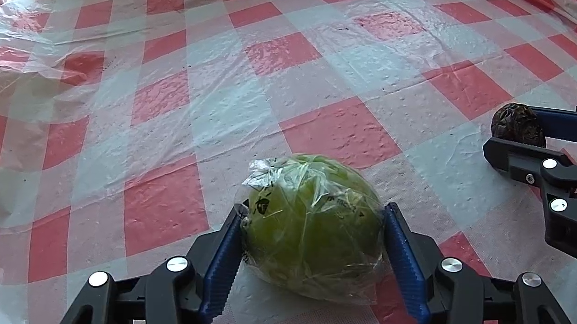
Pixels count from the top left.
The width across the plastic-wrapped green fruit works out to 52 millimetres.
